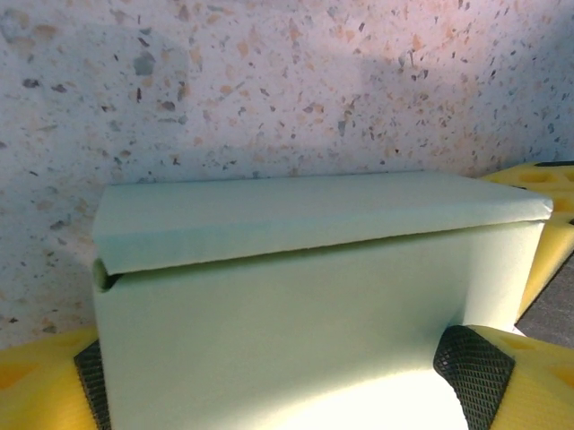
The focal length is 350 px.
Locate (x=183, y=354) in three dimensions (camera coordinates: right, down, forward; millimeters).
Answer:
(-19, 26, 65)

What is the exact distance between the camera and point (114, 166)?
0.266 feet

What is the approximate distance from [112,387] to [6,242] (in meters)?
0.042

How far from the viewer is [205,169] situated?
3.54 inches

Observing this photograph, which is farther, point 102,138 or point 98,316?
point 102,138

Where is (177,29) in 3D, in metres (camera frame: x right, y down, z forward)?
(-0.025, -0.042, 0.078)

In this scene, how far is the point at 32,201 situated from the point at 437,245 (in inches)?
3.58

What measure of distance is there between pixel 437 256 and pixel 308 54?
0.199 ft

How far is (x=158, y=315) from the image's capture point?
0.061 m

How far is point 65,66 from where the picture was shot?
7.2 centimetres

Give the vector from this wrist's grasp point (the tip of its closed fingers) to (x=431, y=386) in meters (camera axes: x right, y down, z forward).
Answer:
(0.039, 0.014, 0.004)

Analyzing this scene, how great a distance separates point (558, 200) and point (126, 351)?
0.389ft

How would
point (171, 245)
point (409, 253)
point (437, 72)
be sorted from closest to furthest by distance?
point (171, 245), point (409, 253), point (437, 72)

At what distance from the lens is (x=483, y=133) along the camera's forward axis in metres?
0.127

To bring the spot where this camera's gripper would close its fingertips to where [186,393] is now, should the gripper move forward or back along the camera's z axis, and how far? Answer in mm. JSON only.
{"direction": "back", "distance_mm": 24}

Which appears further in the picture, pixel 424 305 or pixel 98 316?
pixel 424 305

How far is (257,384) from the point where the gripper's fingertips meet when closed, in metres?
0.021

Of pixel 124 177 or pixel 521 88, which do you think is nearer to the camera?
pixel 124 177

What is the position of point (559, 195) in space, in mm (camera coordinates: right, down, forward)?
(82, -6, 103)

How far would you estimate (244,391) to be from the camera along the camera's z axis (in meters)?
0.073

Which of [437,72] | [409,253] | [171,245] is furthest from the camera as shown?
[437,72]

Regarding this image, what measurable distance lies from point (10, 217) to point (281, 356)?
6.6 centimetres

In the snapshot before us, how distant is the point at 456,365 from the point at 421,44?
0.092 metres

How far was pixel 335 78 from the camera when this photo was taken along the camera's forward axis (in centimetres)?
9.7

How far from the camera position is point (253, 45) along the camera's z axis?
3.36 inches

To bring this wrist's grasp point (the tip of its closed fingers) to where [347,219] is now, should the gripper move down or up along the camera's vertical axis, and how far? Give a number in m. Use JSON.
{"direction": "up", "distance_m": 0.033}

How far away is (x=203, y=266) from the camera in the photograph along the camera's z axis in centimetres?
6.2
